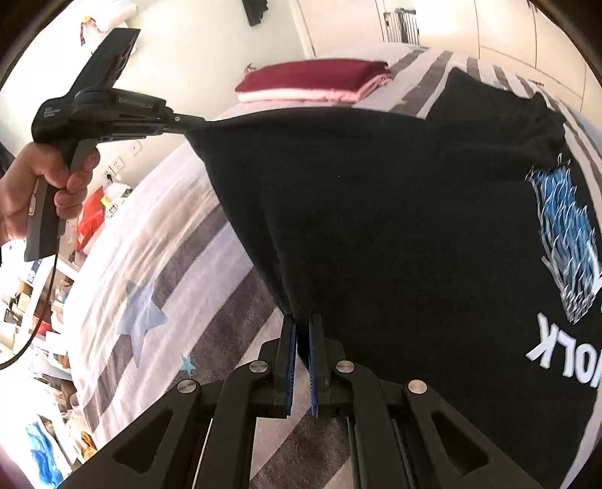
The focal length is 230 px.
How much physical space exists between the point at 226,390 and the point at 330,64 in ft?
1.486

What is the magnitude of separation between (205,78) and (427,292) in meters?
1.889

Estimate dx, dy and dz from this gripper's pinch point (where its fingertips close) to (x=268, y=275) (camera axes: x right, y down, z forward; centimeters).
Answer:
(-2.2, -2.5, 1.4)

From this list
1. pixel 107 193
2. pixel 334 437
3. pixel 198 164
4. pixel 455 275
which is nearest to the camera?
pixel 334 437

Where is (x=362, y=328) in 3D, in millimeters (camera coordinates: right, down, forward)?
(32, 37, 117)

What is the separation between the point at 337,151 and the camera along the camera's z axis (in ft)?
0.562

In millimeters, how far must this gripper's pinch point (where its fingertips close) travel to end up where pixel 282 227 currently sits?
62

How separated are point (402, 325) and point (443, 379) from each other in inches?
1.52

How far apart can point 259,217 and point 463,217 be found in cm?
14.6

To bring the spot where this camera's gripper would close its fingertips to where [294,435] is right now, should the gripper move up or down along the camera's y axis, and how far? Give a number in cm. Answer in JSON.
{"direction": "down", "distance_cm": 5.7}

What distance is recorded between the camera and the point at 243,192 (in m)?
0.175

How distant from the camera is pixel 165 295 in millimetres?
174

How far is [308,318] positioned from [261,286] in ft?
0.152

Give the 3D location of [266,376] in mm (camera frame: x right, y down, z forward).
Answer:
(-12, 41, 73)

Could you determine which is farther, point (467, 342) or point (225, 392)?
point (467, 342)

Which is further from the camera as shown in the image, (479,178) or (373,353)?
(479,178)

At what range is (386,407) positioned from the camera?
0.055m

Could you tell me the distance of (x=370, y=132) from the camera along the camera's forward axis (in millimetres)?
171

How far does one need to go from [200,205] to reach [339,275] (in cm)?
18.2

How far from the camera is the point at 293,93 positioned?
30.6 cm

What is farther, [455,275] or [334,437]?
[455,275]

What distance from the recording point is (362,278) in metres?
0.130

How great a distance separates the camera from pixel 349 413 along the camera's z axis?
6.4 centimetres

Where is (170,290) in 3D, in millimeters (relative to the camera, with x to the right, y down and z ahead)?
(-112, 28, 175)

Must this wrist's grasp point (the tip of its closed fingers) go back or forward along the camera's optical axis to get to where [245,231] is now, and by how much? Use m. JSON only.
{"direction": "forward", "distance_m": 0.031}

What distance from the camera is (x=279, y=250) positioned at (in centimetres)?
14.4

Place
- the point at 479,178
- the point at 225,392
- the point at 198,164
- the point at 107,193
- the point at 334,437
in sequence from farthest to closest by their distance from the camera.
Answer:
the point at 107,193
the point at 198,164
the point at 479,178
the point at 334,437
the point at 225,392
